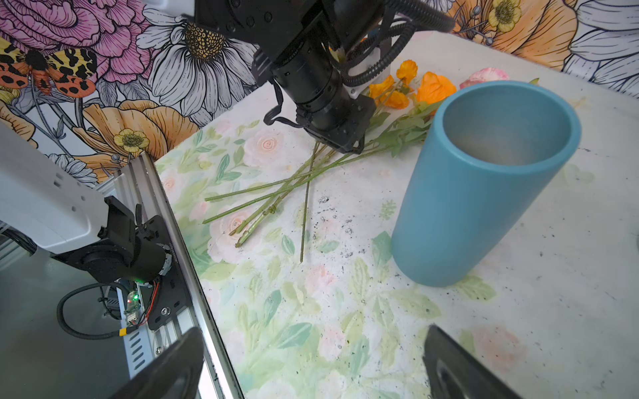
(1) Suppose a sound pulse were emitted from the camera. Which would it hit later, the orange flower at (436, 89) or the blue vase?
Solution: the orange flower
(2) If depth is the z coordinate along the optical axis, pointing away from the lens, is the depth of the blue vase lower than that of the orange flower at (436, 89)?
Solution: yes
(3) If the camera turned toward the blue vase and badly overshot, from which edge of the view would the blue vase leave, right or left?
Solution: left
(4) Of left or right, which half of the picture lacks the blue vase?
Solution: left
